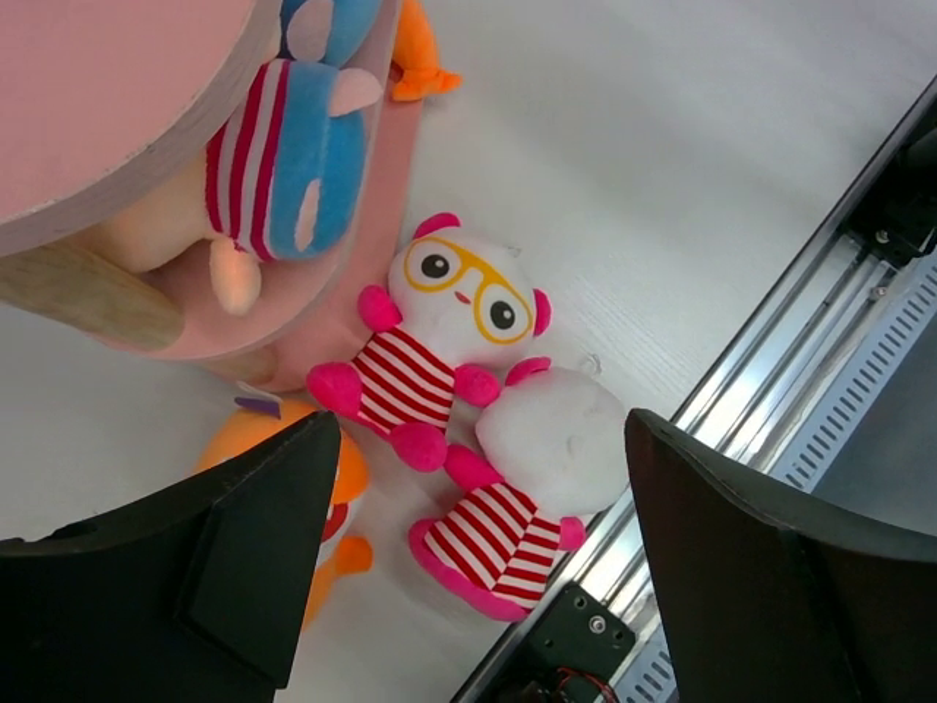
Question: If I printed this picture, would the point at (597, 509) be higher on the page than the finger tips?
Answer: no

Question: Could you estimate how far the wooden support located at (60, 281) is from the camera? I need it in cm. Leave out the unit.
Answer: 19.9

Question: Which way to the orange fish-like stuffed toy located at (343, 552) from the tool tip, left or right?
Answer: left

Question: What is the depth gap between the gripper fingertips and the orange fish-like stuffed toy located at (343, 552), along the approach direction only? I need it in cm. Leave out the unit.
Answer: 8.2

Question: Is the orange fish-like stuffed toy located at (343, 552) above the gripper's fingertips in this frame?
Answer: no

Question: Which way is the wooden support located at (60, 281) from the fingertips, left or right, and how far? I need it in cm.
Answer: 14.8 to the left

